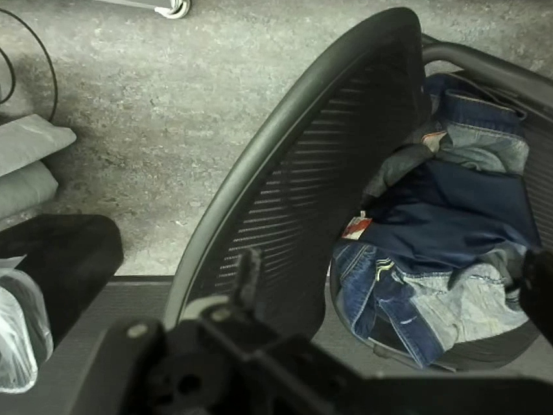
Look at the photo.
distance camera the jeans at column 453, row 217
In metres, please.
0.626
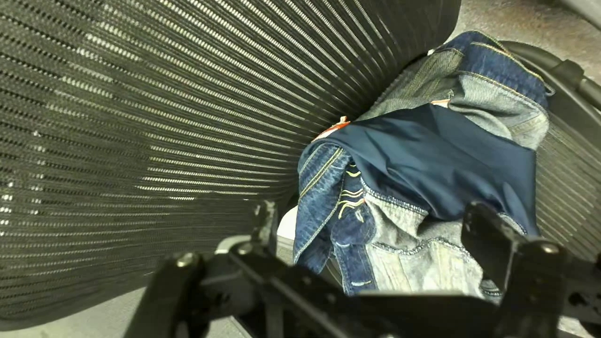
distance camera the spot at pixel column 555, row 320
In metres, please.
0.076
